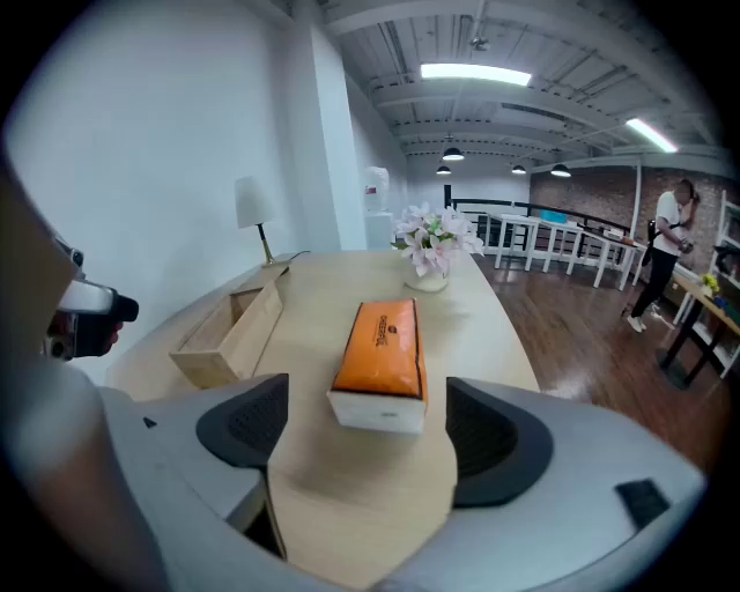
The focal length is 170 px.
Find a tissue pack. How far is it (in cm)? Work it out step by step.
Location: (380, 364)
Edges: (341, 361), (423, 367)
Span in the image = sqrt((423 - 341)^2 + (367 - 361)^2) = 82 px
Actual span ≈ 7.7 cm
Distance from the camera = focal length * actual span / span in the image = 170 * 7.7 / 82 = 16.0 cm
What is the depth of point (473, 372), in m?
0.209
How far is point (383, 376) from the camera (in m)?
0.141
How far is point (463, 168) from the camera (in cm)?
371.9
